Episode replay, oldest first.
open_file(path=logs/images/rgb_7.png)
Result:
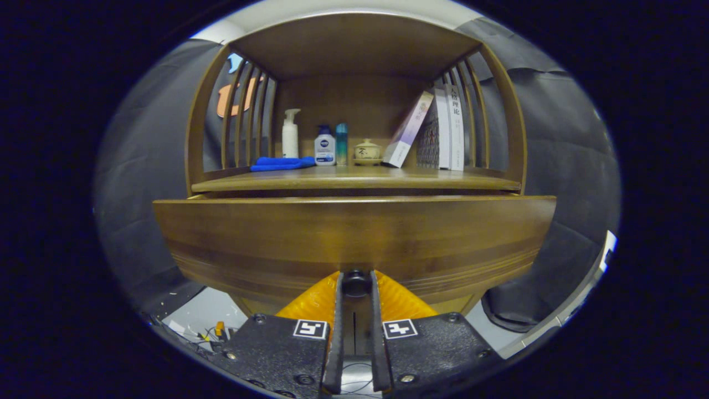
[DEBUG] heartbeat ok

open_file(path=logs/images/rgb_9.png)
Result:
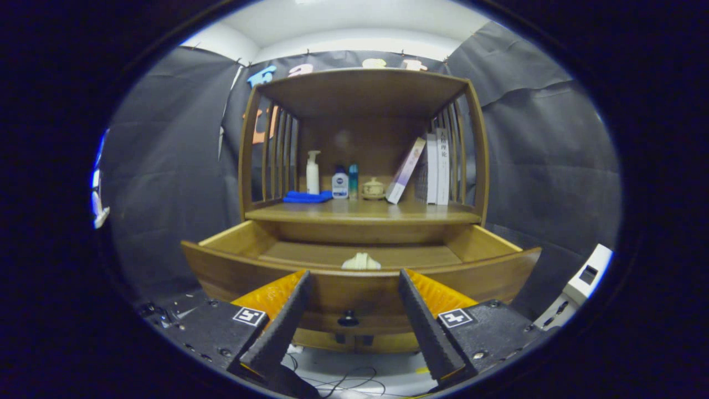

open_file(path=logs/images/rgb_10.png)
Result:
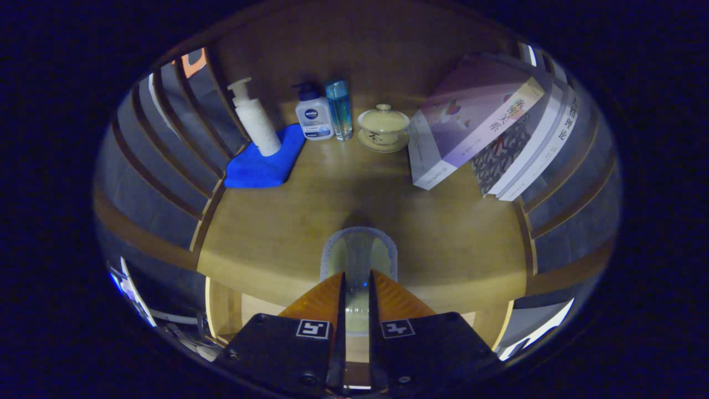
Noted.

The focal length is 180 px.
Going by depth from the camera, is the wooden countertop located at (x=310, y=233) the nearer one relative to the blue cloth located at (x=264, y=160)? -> yes
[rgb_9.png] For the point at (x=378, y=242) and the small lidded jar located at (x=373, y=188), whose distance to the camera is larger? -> The small lidded jar located at (x=373, y=188) lies farther out.
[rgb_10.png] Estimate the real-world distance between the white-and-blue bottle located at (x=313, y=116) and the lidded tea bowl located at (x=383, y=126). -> Looks like 0.122 m.
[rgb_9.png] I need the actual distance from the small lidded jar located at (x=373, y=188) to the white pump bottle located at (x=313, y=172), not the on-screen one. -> Somewhere around 0.219 m.
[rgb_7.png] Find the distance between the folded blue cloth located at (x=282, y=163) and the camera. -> Approximately 0.384 m.
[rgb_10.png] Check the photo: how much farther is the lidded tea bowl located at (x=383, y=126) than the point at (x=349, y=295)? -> Estimated 0.110 m.
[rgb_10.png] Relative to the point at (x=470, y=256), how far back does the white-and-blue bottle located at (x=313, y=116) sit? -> The white-and-blue bottle located at (x=313, y=116) is 0.077 m farther back.
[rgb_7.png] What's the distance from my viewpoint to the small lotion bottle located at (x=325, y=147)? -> Close to 0.479 m.
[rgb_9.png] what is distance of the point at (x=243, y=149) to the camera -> It's 0.332 m away.
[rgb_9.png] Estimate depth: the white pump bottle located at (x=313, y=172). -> Depth: 0.603 m.
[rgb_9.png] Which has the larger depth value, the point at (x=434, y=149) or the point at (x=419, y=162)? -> Probably the point at (x=419, y=162).
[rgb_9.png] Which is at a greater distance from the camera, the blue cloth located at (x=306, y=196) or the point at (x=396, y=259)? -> The blue cloth located at (x=306, y=196) is farther.
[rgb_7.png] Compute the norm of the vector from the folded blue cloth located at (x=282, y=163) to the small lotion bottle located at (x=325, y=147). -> Around 0.147 m, point to point.
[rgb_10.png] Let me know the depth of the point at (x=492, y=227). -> Looks like 0.201 m.
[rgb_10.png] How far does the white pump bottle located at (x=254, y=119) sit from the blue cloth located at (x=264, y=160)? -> approx 0.089 m
